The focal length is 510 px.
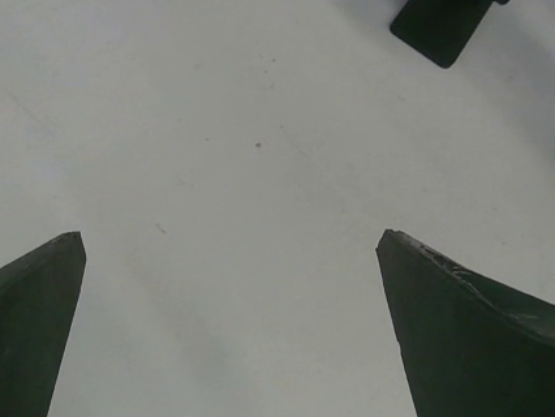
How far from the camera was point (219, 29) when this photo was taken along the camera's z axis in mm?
440

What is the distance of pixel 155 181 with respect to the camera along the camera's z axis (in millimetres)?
384

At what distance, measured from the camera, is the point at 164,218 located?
1.237ft

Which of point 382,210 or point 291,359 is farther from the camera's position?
point 382,210

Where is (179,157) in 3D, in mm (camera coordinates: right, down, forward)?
(-78, -41, 394)

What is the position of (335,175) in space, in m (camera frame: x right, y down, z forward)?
(0.047, -0.028, 0.422)

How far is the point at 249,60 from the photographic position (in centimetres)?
43.7

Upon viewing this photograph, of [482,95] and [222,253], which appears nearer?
[222,253]

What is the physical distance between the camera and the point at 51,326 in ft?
0.40

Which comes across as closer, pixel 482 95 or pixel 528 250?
pixel 528 250

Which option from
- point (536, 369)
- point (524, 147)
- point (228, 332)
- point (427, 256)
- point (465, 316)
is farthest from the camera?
point (524, 147)

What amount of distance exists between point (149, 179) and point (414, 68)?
0.27 meters

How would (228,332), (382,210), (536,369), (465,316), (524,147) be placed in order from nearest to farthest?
(536,369) < (465,316) < (228,332) < (382,210) < (524,147)

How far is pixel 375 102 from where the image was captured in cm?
45.4

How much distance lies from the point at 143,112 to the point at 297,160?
0.429 ft

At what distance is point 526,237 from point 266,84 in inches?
10.08

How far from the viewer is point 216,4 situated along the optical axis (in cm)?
44.8

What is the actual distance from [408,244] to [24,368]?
93 mm

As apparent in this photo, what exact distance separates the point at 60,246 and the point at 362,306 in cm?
29.9

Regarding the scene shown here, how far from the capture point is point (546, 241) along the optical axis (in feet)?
1.48

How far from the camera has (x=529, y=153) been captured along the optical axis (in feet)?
1.56

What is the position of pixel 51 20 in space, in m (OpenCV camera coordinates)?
(-0.191, -0.159, 0.404)

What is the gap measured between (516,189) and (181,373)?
323 millimetres
